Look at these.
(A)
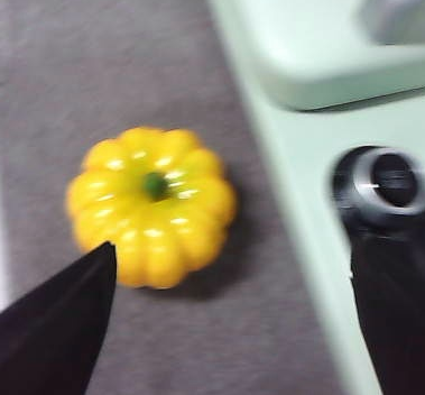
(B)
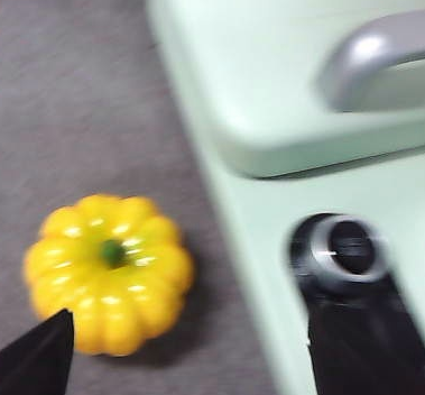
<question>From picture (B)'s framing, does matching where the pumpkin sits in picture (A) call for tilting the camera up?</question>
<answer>No.</answer>
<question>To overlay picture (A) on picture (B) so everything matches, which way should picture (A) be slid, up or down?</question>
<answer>Down.</answer>
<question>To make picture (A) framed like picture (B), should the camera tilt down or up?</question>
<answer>Up.</answer>
